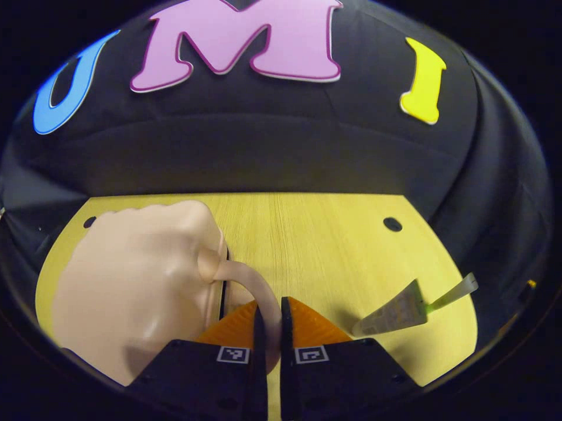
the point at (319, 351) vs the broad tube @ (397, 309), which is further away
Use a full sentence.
Checking the point at (319, 351) against the broad tube @ (397, 309), the farther from the camera turns out to be the broad tube @ (397, 309).
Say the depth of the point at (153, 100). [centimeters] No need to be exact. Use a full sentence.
From where the picture was taken, the point at (153, 100) is about 22 centimeters away.
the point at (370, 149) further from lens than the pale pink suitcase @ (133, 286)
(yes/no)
Yes.
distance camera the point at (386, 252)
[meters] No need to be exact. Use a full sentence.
In this image, the depth of the point at (386, 252) is roughly 0.33 meters.
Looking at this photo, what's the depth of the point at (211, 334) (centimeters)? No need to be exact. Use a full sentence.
From the lens, the point at (211, 334) is about 8 centimeters away.
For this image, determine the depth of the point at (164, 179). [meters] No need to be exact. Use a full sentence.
The z-distance from the camera to the point at (164, 179) is 0.37 meters.
